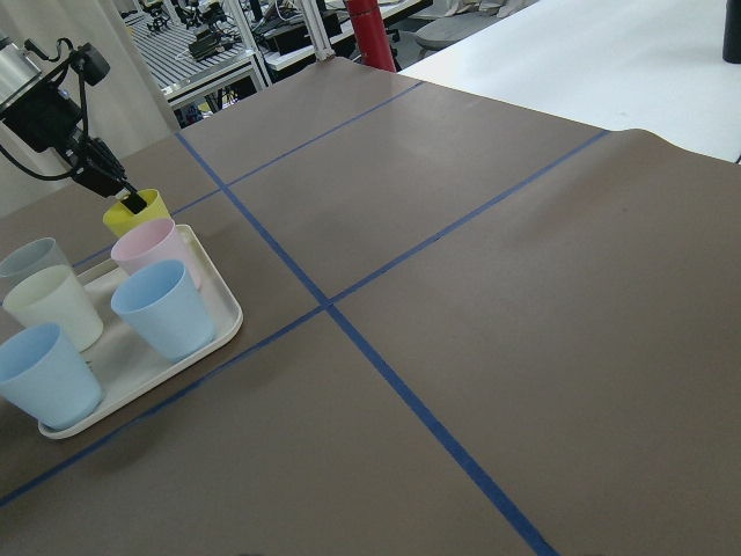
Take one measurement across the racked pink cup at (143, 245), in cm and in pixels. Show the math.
Physical span ≈ 8.3 cm
Edges: (117, 240), (191, 254)
Span in the image = √((191 − 117)² + (254 − 240)²) = 75 px
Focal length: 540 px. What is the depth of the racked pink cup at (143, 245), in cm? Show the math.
Distance = focal length × physical span / span in the image = 540 × 8.3 / 75 = 59.8 cm
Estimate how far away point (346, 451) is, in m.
0.402
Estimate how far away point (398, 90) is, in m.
0.948
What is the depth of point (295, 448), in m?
0.419
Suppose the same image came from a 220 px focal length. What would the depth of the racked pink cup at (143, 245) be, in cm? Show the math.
Distance = focal length × physical span / span in the image = 220 × 8.3 / 75 = 24.3 cm
